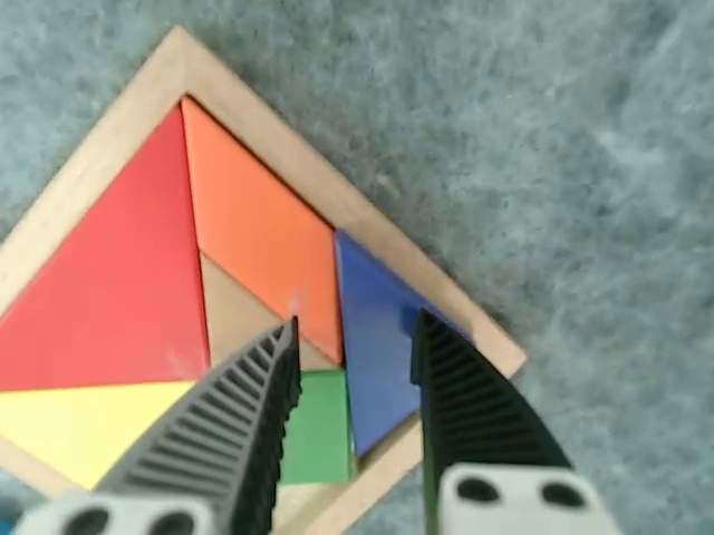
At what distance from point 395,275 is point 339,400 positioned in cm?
3.8

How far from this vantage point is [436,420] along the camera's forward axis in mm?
92

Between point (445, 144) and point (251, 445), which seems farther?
point (445, 144)

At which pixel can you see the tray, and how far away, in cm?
[369, 233], 12.6 cm

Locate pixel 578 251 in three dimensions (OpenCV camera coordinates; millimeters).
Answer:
(61, -5, 141)

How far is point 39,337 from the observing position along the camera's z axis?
0.13m

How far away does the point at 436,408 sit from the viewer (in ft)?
0.31

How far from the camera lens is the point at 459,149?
0.435 ft

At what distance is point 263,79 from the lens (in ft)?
0.41

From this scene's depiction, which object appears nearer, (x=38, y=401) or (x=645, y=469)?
(x=38, y=401)

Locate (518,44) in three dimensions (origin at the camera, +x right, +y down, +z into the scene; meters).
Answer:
(0.040, -0.056, 0.125)

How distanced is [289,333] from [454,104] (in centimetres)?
7.1

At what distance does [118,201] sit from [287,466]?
84mm

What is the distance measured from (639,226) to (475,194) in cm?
4.6

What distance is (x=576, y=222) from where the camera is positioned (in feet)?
0.45

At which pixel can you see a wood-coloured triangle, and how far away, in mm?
(233, 317), 130 mm

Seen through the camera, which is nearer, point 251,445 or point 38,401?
point 251,445

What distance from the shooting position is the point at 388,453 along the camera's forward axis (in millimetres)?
144

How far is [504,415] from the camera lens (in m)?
0.09
